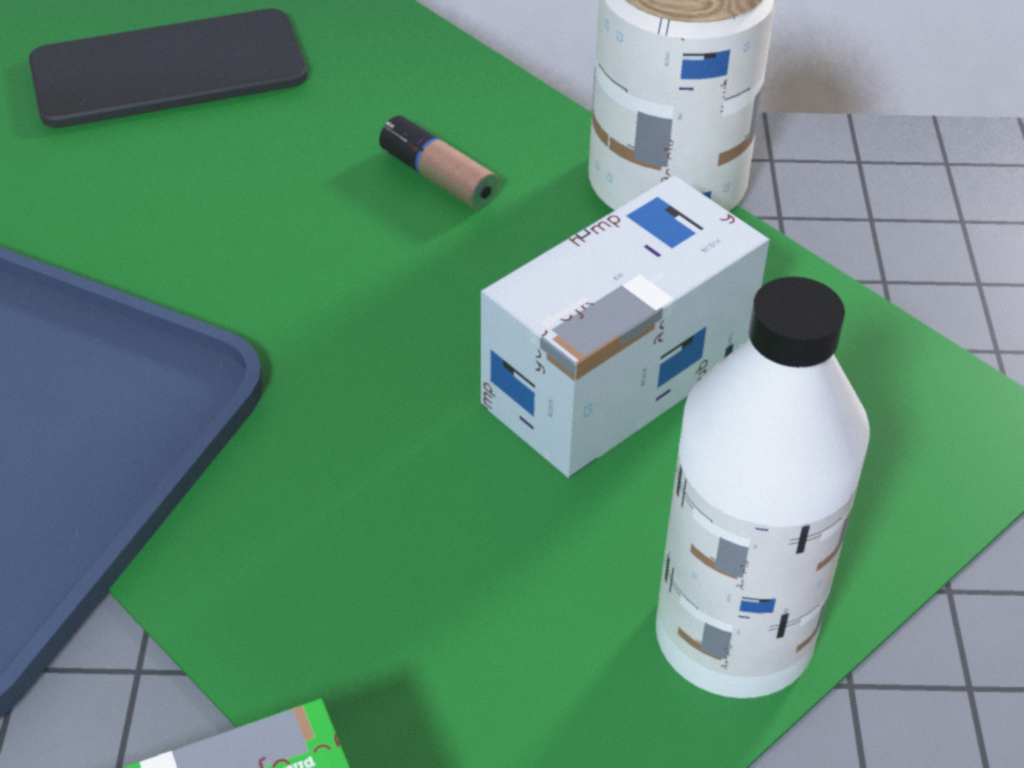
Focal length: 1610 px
1. The point at (837, 437) or the phone seen at (165, 67): which one is farther away from the camera?
(A) the point at (837, 437) (B) the phone seen at (165, 67)
B
2. quick q: the box seen at (618, 322) under 0.5 m from the cam?
(A) Yes (B) No
B
3. What's the z-distance of the bottle seen at (762, 498) from the camera?
(A) 0.280 m (B) 0.550 m (C) 0.142 m (D) 1.081 m
B
4. Which of the point at (6, 181) or the point at (54, 420) is the shorter distance from the camera?
(A) the point at (6, 181) (B) the point at (54, 420)
B
5. Looking at this photo, would you say the point at (359, 28) is nearer to the camera than the point at (669, 721)?
(A) Yes (B) No
B
6. Camera distance of the battery seen at (439, 162)?
(A) 2.154 m (B) 1.344 m (C) 0.839 m
C
7. Tell me how far into the scene the point at (674, 166) sits, measured from the camera.
(A) 1.602 m (B) 0.797 m (C) 3.219 m
B
